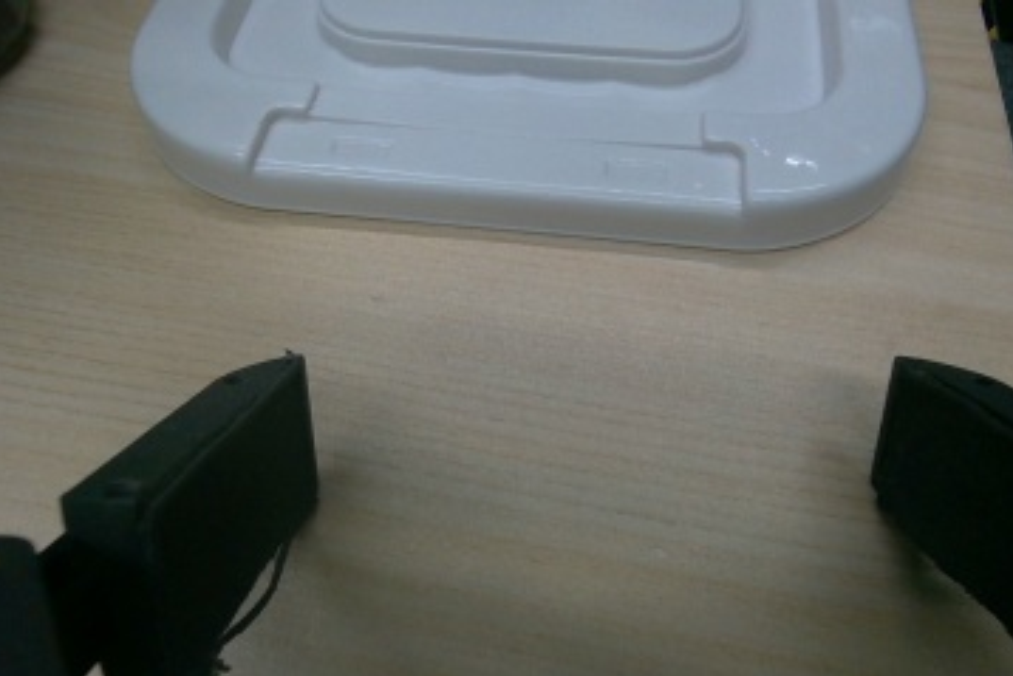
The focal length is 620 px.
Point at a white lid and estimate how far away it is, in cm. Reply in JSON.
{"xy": [533, 117], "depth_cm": 12.9}
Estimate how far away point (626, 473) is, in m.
0.101
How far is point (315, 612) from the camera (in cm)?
9.2
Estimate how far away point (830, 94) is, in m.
0.124
